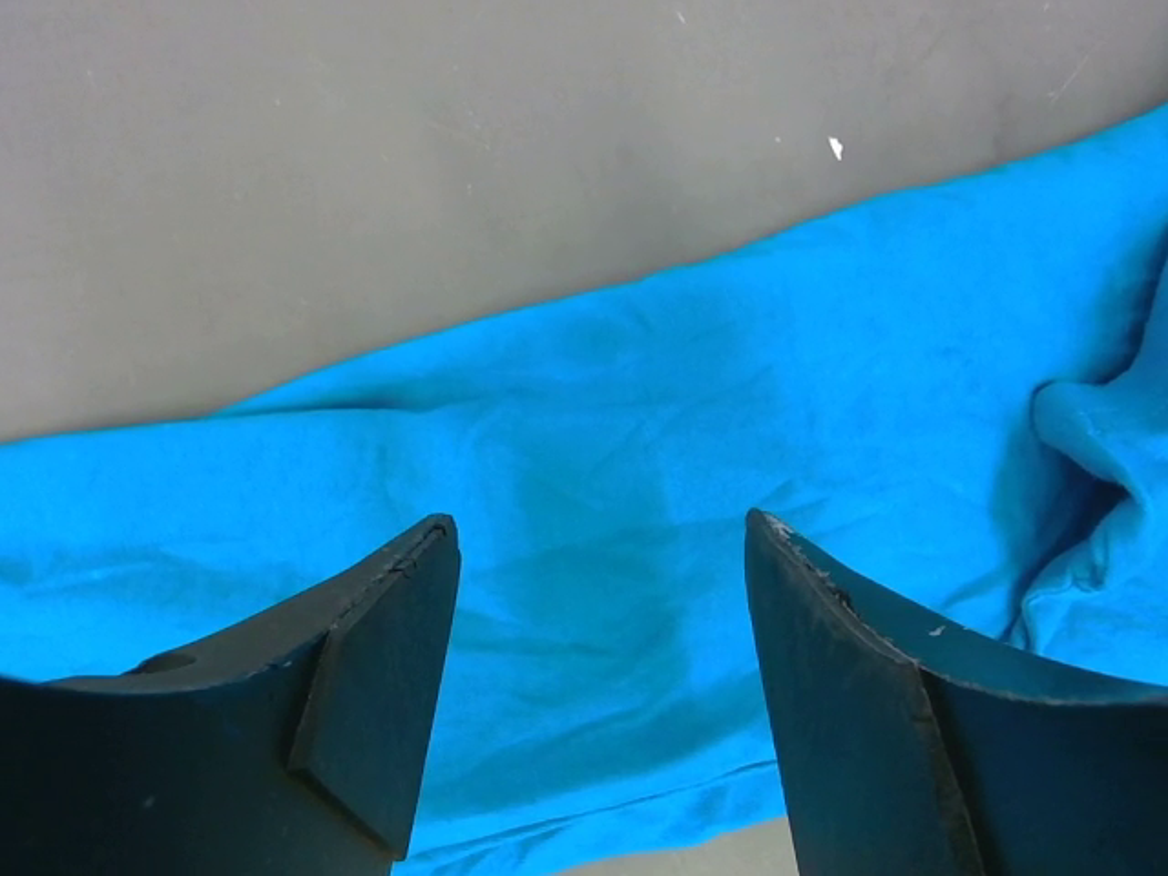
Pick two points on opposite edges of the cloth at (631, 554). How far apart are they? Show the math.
True size: about 14.8 cm
Endpoints: (558, 304), (713, 833)
Size in the image = sqrt((713 - 558)^2 + (833 - 304)^2) = 551 px
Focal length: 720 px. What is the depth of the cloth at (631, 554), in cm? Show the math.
Distance = focal length * true size / size in the image = 720 * 14.8 / 551 = 19.3 cm
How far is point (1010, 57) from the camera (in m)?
0.206
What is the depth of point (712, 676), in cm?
18.5
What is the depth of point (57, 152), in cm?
20.3
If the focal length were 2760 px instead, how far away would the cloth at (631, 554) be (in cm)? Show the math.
Distance = focal length * true size / size in the image = 2760 * 14.8 / 551 = 74.1 cm
